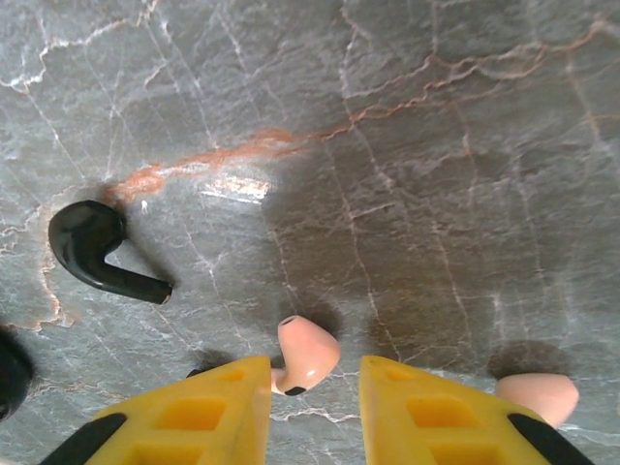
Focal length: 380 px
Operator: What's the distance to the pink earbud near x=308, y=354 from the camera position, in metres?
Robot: 0.088 m
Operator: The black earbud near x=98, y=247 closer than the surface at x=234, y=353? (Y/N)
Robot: Y
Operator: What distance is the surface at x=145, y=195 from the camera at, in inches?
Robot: 3.5 in
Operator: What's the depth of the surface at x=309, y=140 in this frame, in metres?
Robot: 0.072 m
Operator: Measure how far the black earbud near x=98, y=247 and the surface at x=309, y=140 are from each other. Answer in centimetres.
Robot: 5.8 cm
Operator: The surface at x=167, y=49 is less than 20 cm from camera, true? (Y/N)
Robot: Y
